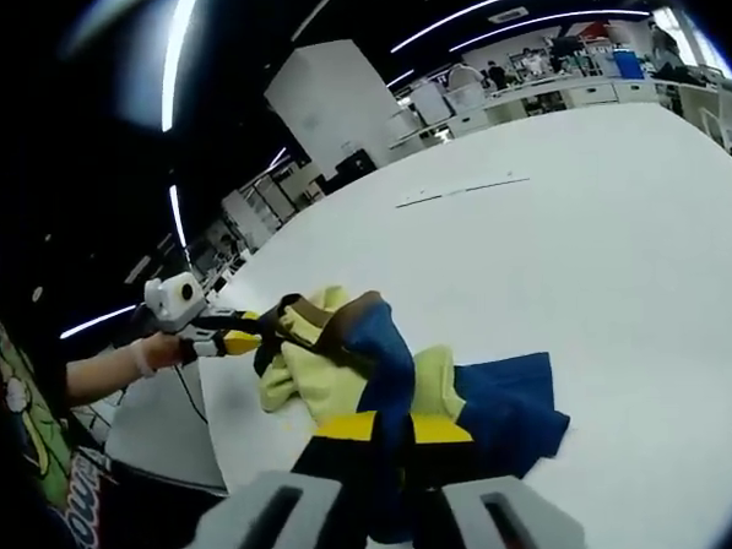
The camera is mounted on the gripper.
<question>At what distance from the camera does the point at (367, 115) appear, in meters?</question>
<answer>~2.634 meters</answer>
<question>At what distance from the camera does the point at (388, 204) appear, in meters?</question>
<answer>~0.616 meters</answer>
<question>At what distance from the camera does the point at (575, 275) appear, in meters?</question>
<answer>~0.155 meters</answer>
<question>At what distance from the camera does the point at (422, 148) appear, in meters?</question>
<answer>~2.572 meters</answer>
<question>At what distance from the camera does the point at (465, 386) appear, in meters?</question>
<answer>~0.127 meters</answer>
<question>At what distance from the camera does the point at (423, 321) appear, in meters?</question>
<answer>~0.227 meters</answer>
